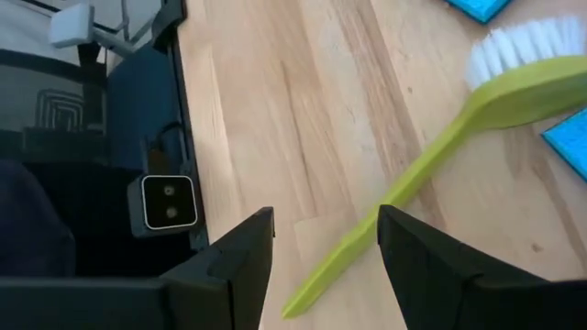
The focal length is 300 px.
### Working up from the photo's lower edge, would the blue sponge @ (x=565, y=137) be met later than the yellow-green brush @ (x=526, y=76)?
No

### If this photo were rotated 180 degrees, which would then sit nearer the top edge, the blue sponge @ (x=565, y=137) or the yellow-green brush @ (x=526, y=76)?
The blue sponge

